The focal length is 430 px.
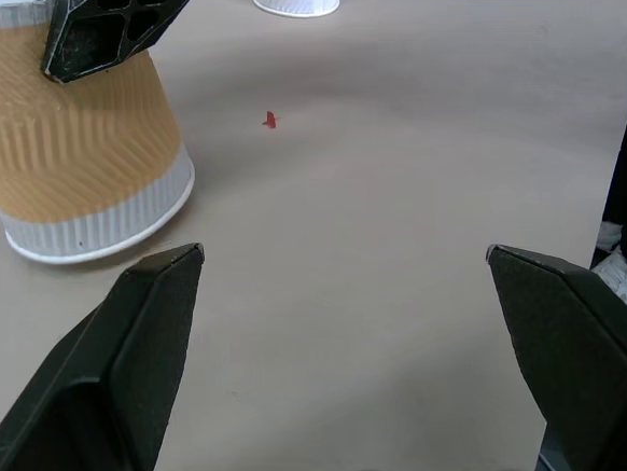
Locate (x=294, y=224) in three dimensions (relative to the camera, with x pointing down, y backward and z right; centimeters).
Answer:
(-0.5, -19.2, -0.8)

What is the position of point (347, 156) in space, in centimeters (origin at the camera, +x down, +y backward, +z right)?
(-4.2, -22.9, 1.8)

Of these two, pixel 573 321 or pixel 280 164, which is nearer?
pixel 573 321

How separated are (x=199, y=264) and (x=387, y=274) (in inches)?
3.69

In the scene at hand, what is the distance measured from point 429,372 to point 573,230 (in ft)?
0.385

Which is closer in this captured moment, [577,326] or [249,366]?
[577,326]

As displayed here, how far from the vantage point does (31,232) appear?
6.21 inches

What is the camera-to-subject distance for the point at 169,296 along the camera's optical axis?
7.9 cm

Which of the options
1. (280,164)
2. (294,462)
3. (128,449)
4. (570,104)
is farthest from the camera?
(570,104)

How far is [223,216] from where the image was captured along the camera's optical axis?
19.2 centimetres

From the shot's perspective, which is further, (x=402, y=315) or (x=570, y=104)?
(x=570, y=104)

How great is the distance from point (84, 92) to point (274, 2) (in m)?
0.254

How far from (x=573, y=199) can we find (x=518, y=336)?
0.164 metres

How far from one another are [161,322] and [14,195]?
0.109m

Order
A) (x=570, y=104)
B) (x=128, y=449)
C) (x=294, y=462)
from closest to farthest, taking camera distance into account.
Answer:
(x=128, y=449) < (x=294, y=462) < (x=570, y=104)

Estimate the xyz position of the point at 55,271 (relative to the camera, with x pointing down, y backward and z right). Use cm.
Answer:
(1.4, -16.5, -10.1)

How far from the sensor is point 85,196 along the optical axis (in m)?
0.155

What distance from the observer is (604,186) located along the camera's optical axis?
230mm

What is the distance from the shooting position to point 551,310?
7.8 cm

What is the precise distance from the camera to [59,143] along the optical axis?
0.454 feet

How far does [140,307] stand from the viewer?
0.223ft

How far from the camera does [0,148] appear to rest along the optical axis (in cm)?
13.1

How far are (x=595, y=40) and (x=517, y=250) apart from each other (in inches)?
14.68
